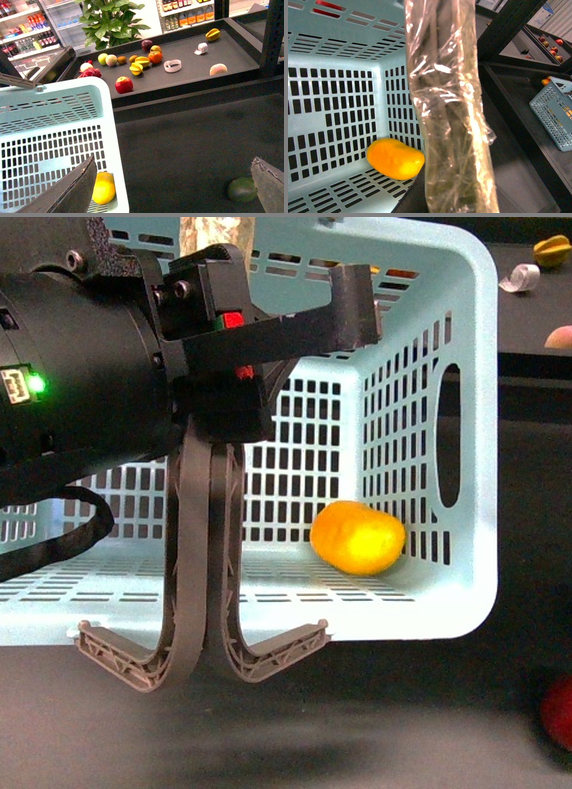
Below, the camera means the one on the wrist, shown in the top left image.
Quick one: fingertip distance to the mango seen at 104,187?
369mm
